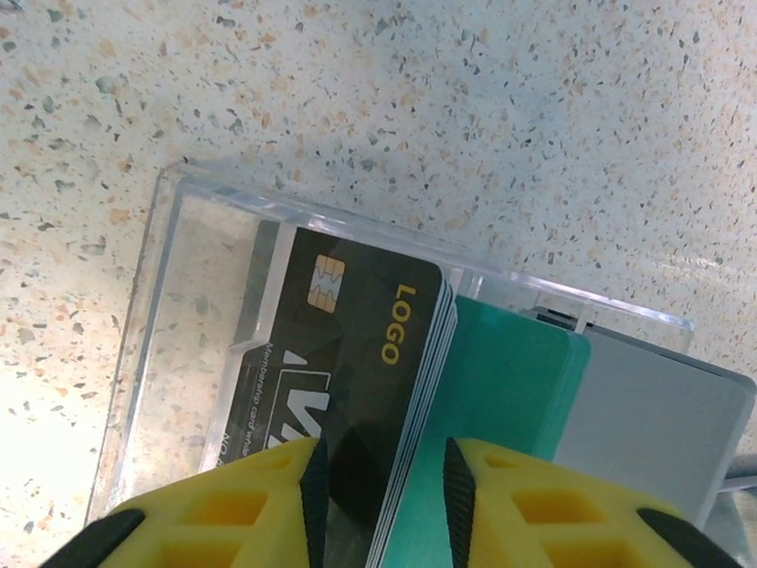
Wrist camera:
Operator: Which way should the flat pale grey card @ (651, 420) slide to reach the farther side edge of the photo, left or right?
Robot: left
Operator: Which side of the flat pale grey card @ (651, 420) is its near side to the gripper, right or left, as the camera sees it?
Robot: left
